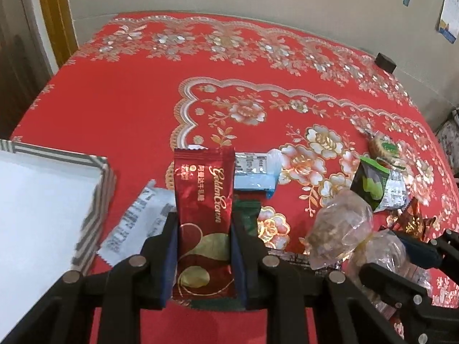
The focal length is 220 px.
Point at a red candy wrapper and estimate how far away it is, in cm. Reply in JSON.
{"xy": [202, 172], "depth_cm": 12.0}
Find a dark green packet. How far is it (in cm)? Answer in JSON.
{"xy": [369, 182], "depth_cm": 17.4}
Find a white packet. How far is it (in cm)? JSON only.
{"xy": [143, 221], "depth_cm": 16.0}
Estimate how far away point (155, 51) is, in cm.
33.8
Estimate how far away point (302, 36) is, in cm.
46.2
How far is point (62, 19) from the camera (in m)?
0.439
